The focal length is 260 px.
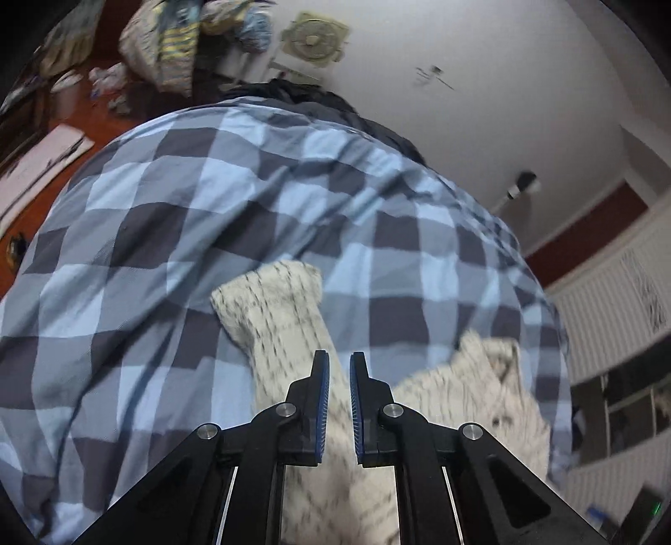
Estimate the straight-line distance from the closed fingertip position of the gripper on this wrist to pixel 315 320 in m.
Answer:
0.13

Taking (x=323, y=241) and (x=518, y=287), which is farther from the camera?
(x=518, y=287)

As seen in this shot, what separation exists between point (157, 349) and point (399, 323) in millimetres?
271

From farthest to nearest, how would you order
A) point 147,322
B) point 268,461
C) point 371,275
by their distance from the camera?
point 371,275
point 147,322
point 268,461

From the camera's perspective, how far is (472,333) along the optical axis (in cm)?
34.1

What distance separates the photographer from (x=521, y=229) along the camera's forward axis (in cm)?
240.4

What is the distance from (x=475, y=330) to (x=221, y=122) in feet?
1.57

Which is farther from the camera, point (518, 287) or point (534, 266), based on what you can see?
point (534, 266)

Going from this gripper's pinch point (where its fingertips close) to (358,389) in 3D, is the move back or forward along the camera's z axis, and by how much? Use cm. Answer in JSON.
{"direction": "back", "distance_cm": 4.1}

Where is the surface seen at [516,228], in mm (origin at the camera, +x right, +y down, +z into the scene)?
(2014, -707, 2414)

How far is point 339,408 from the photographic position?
22.2 centimetres

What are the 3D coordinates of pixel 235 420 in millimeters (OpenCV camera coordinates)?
(-94, 117, 199)

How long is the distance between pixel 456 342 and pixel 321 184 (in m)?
0.30

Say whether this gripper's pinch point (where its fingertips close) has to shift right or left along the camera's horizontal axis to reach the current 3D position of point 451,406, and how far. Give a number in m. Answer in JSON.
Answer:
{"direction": "right", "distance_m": 0.124}

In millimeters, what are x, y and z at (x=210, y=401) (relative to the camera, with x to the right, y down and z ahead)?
(-115, 99, 193)

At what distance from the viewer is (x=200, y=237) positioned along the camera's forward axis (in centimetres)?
22.9

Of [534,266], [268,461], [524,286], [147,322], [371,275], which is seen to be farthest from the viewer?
[534,266]

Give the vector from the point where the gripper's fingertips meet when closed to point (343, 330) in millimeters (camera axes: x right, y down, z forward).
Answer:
(4, 10, 157)

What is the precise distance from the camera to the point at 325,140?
0.38 meters

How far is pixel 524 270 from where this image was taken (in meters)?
0.67

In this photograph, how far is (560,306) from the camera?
160.4 centimetres

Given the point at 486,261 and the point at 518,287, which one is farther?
the point at 518,287

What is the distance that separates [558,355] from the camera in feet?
1.62

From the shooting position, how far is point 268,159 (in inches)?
12.24

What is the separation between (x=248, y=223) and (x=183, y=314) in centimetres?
12.5

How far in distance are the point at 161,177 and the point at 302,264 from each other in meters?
0.19

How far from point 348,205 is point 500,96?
2195mm
